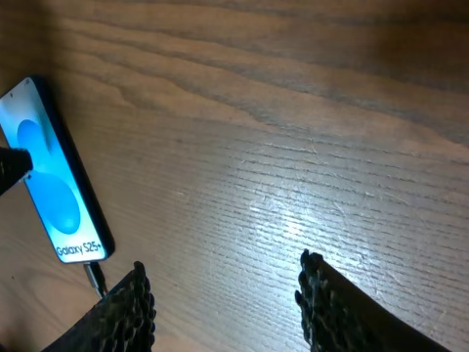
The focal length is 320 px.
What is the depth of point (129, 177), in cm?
23.3
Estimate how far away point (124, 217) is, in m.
0.248
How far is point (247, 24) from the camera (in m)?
0.161
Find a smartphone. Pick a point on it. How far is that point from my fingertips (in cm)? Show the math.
Where the fingertips would meet: pixel (214, 290), depth ≈ 9.5 cm
Smartphone: pixel (34, 128), depth ≈ 25.6 cm
Forward = object depth − fingertip depth = 25.6 − 9.5 = 16.1 cm
Right of the fingertips ≈ -14.6 cm
Down from the fingertips ≈ -7.2 cm
Distance = √(forward² + right² + down²) = √(16.1² + (-14.6)² + (-7.2)²) = 22.9 cm
